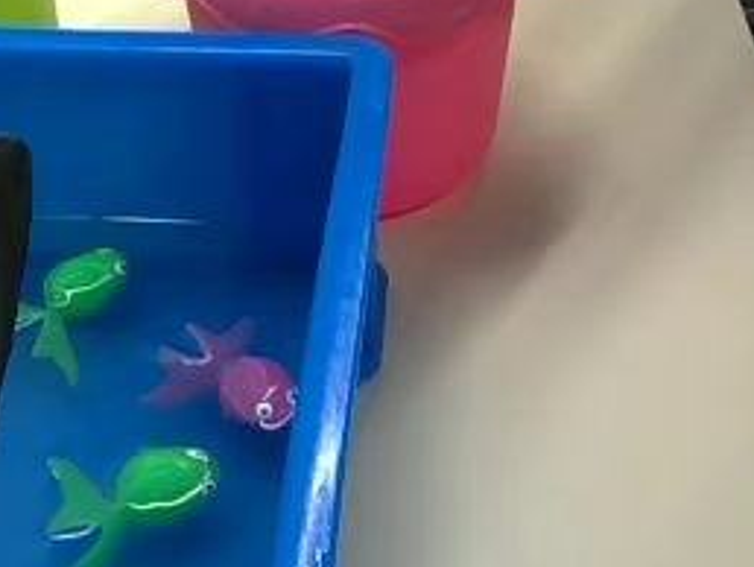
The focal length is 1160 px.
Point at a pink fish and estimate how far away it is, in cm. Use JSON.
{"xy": [252, 387], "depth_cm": 27.9}
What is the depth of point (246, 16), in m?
0.294
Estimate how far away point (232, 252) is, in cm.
31.7
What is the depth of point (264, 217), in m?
0.310
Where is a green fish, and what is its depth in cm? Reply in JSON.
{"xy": [89, 279], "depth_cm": 30.5}
